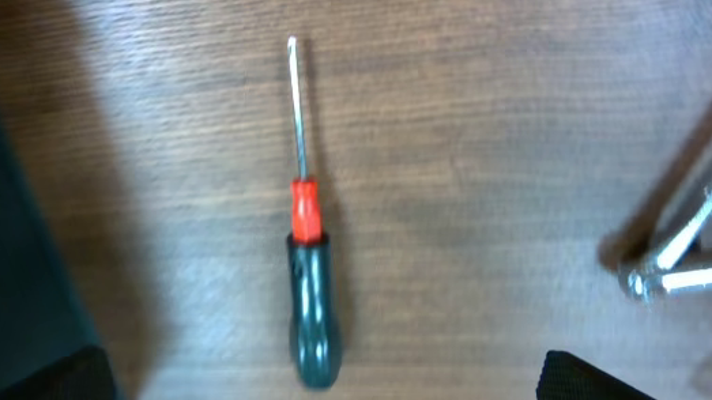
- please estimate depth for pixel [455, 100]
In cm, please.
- 16.1 centimetres
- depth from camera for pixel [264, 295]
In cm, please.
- 19.6 centimetres
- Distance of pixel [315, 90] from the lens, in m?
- 0.160 metres
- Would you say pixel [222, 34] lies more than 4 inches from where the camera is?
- yep
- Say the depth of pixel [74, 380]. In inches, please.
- 3.0 inches
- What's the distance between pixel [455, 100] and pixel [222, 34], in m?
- 0.085 metres
